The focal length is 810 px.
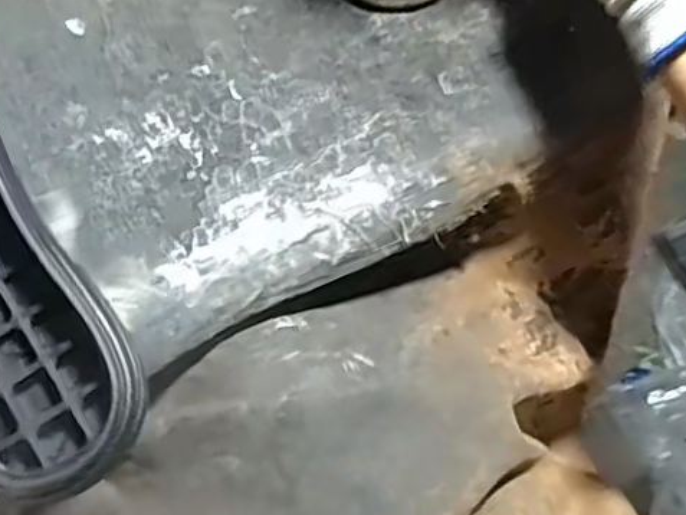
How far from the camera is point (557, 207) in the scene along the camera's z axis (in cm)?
59.1

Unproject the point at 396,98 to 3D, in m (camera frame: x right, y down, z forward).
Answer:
(0.032, -0.099, 0.516)

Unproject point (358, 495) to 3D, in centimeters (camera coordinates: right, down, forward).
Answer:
(0.8, 13.7, 46.5)

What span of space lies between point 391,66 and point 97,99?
18.9 centimetres

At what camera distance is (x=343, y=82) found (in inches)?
20.43

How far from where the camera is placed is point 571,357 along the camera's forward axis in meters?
0.583

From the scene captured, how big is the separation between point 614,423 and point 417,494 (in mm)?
491

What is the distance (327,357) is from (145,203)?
0.479 feet

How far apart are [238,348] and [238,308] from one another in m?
0.035

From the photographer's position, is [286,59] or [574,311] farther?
[574,311]

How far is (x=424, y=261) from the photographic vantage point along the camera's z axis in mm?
577

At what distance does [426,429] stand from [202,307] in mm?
148

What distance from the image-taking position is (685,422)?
860 millimetres

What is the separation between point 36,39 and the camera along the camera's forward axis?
523mm

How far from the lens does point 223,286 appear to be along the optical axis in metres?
0.469

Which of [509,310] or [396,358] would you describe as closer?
[396,358]

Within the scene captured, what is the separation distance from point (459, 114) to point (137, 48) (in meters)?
0.211

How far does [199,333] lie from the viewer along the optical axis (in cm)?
46.8

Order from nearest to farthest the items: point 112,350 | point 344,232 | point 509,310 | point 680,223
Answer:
point 112,350, point 680,223, point 344,232, point 509,310

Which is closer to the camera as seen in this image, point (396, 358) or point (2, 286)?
point (2, 286)

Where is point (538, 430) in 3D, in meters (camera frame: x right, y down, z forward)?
(0.160, 0.144, 0.684)

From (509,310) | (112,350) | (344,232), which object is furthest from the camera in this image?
(509,310)

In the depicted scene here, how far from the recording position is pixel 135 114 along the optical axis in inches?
19.84
